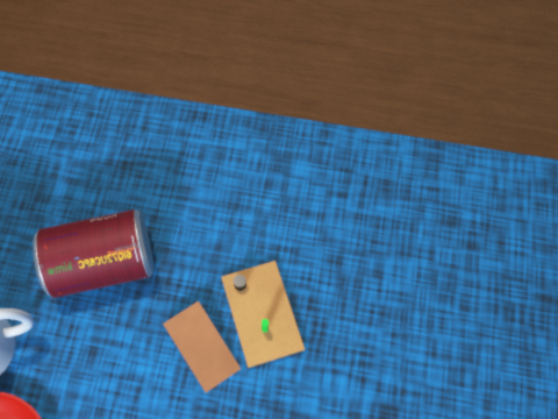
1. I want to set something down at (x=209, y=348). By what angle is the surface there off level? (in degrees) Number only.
13
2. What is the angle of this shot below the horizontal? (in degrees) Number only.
67
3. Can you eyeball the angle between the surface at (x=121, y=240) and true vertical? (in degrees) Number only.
80
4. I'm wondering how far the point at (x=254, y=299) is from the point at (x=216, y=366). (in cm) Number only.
8
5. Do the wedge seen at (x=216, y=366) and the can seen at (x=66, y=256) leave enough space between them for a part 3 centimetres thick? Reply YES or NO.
YES.
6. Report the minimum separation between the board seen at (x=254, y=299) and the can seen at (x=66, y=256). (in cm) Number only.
7
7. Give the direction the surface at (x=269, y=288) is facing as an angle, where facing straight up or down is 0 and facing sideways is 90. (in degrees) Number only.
0
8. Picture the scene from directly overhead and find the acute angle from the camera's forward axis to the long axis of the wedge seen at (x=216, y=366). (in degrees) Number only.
38
